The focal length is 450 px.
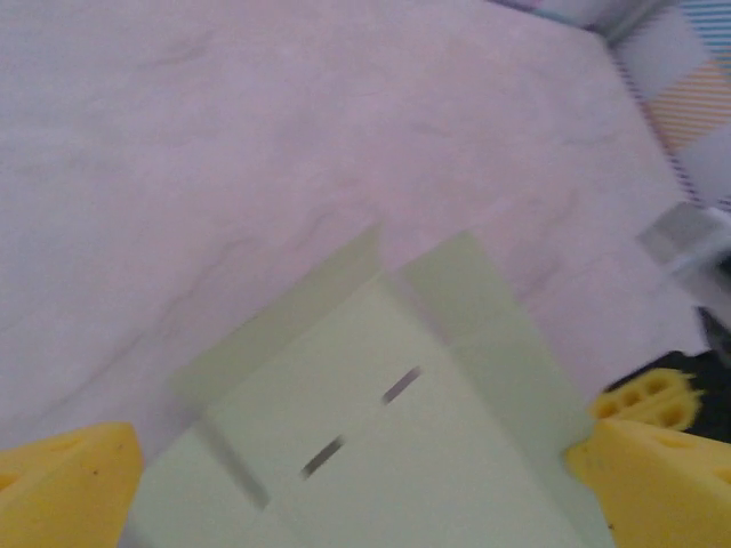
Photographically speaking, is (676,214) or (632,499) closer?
(632,499)

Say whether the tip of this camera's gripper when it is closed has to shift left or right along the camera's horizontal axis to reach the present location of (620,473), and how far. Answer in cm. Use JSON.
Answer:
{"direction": "right", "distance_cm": 4.8}

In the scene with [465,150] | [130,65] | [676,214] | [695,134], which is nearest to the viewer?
[676,214]

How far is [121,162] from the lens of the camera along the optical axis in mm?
230

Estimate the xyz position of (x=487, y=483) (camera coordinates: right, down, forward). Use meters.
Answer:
(0.061, 0.099, 0.213)

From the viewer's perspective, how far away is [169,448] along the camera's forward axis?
0.186 m

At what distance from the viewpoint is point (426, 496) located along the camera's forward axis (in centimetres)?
20.8

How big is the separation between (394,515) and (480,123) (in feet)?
1.071

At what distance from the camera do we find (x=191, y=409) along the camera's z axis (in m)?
0.202

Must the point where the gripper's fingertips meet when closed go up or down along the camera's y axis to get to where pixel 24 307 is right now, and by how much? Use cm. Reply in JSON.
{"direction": "up", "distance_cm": 2.2}

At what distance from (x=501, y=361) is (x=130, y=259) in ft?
0.600

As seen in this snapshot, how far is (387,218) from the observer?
0.994ft

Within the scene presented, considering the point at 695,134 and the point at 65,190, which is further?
the point at 695,134

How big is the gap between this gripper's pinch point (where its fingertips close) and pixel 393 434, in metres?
0.128

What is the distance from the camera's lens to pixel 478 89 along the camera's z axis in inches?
16.55

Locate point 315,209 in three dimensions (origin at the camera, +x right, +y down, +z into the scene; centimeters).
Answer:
(-2.7, -4.1, 27.7)

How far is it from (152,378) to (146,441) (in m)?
0.027

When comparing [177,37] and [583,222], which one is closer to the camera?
[177,37]

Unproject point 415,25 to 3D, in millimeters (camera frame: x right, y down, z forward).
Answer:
(52, -231, 412)

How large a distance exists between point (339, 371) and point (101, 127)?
0.177m

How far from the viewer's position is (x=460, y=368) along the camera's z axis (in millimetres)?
216

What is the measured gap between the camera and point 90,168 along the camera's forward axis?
0.222 metres

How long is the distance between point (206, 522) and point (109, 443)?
0.390 feet

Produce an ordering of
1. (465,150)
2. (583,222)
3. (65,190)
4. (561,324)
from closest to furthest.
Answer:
(65,190), (561,324), (465,150), (583,222)

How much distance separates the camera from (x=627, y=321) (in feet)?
1.279

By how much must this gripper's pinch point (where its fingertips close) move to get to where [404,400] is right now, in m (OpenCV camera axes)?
(0.021, 0.024, 0.121)
